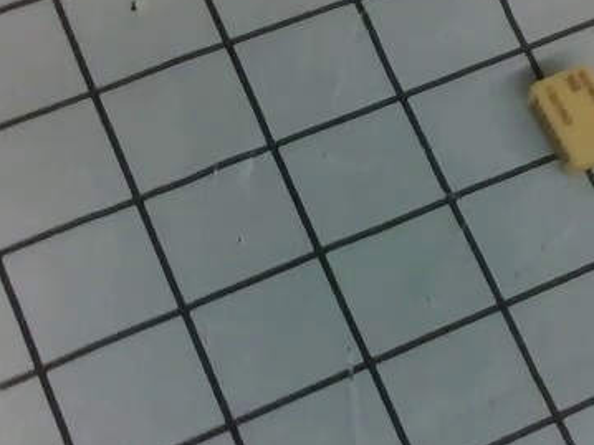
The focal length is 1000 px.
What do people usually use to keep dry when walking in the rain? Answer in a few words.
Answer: An umbrella or raincoat
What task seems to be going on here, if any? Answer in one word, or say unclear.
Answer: Unclear
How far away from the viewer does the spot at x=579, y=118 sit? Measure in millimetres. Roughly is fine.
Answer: 356 mm.
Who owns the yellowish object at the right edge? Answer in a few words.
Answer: Can't tell from the photo
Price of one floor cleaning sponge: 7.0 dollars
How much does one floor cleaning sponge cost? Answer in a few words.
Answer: 7.0 dollars
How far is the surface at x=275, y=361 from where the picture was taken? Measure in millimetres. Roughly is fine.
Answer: 335 mm.
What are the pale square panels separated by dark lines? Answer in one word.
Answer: Tiles
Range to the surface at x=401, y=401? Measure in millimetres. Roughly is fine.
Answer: 331 mm.
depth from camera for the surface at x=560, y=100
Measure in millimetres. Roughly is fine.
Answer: 357 mm.
